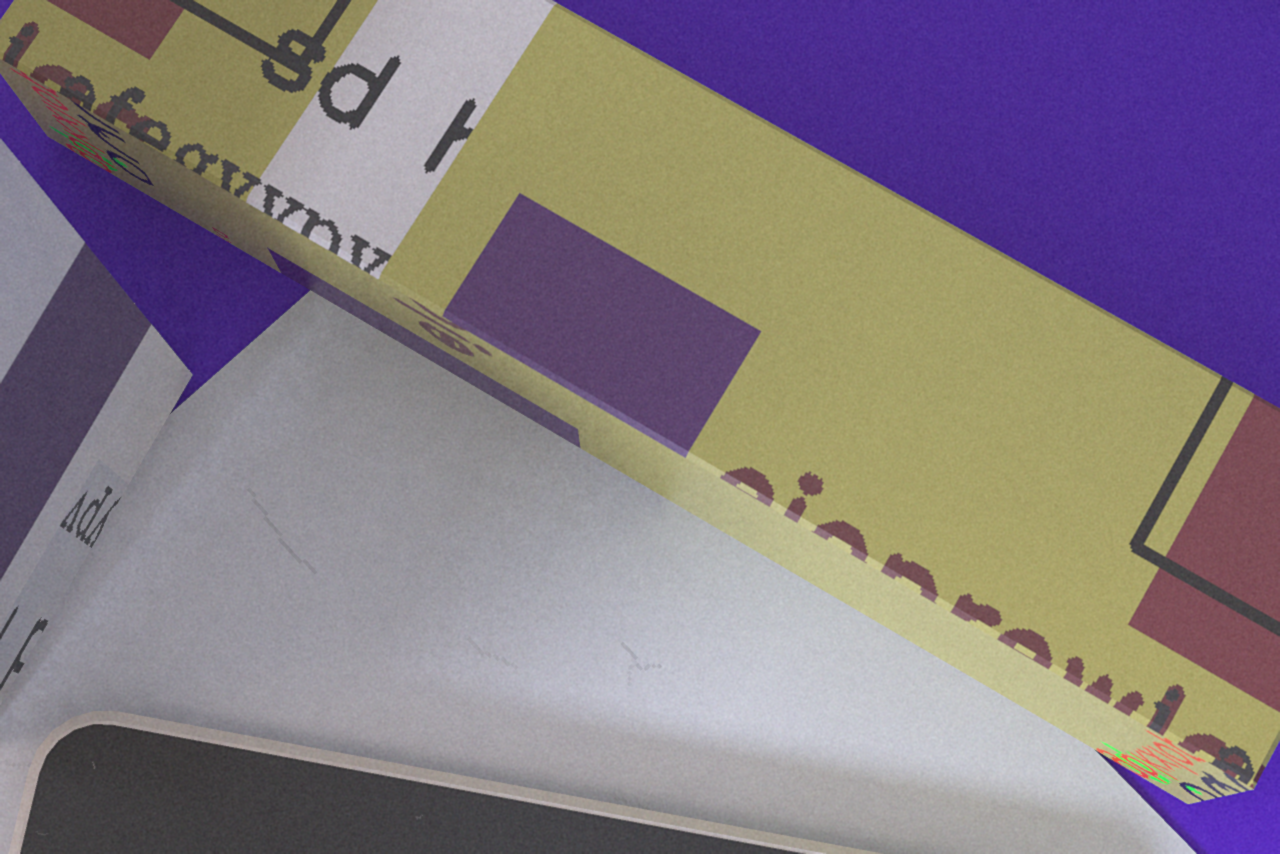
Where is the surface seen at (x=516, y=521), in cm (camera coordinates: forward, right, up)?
(32.7, -1.8, -1.4)

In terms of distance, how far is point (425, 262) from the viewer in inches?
11.74

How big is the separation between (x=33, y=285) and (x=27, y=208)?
0.047ft

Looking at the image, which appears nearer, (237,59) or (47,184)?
(237,59)

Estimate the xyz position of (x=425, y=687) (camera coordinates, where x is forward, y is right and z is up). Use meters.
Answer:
(0.322, -0.031, -0.037)

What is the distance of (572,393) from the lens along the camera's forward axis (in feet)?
0.971

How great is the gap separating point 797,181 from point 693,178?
1.4 centimetres

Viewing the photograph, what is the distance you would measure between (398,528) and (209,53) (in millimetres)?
73

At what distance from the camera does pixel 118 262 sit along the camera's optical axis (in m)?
0.336

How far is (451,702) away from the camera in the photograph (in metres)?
0.321

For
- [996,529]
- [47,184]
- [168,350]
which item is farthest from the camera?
[47,184]

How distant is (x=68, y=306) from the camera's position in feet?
0.893

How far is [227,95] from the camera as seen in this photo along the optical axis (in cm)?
30.3

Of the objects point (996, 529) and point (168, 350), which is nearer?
point (996, 529)

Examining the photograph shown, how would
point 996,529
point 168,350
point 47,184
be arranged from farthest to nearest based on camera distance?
point 47,184 > point 168,350 > point 996,529

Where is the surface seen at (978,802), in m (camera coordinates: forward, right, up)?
(0.318, 0.048, -0.053)

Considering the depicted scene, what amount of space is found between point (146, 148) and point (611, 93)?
6.3 cm

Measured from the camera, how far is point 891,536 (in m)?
0.290

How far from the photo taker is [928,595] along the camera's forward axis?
28.9 cm

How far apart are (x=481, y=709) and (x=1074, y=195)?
0.117 m

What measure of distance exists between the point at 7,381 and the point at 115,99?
0.178 ft

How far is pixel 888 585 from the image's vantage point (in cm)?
29.5
